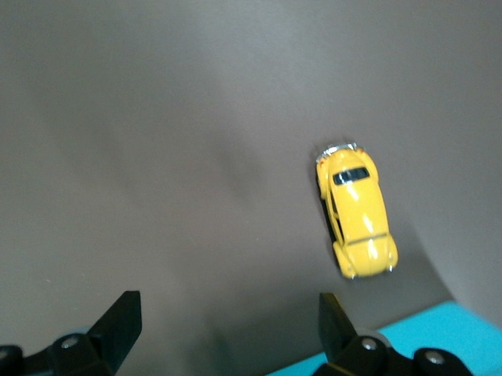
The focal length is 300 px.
<question>From end to end, how long is the yellow beetle car in meters? Roughly is fine.</question>
<answer>Roughly 0.11 m</answer>
<question>need width of the yellow beetle car
Give it in meters. Roughly is fine.</question>
<answer>Roughly 0.04 m</answer>
<question>What's the depth to the yellow beetle car in meters? Roughly is fine.</question>
<answer>Roughly 0.24 m</answer>
